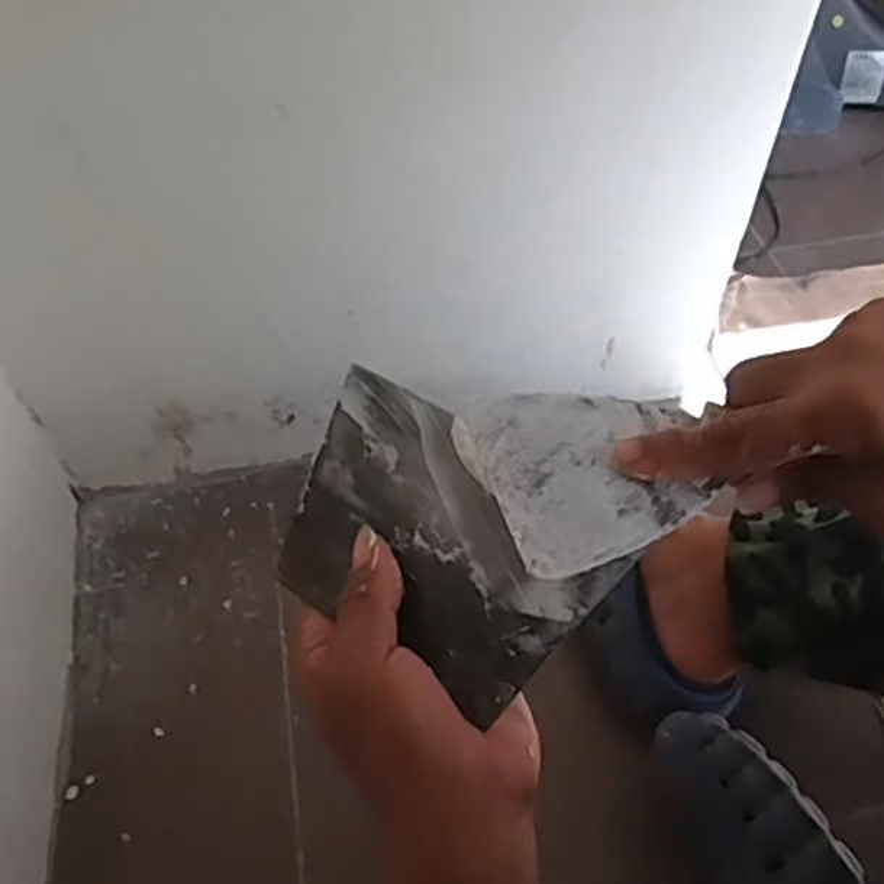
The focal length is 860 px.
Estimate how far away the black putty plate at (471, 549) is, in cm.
34.5
